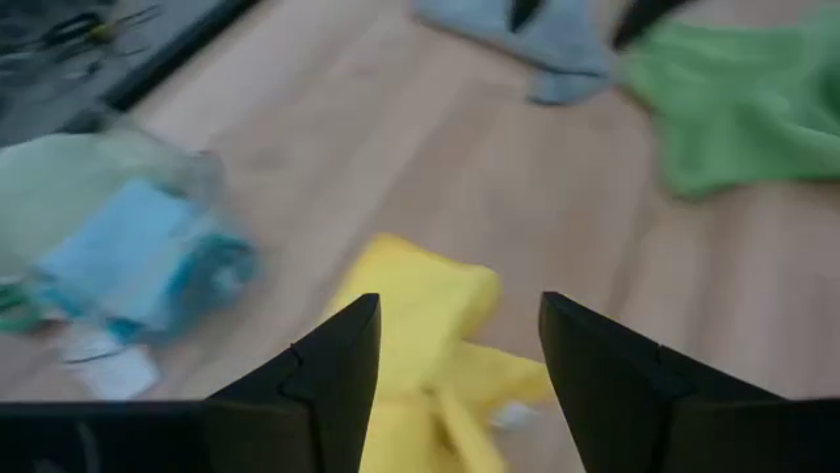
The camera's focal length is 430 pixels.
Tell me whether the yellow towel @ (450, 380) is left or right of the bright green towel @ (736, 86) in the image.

left

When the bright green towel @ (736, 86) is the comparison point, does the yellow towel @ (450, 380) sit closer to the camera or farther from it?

closer

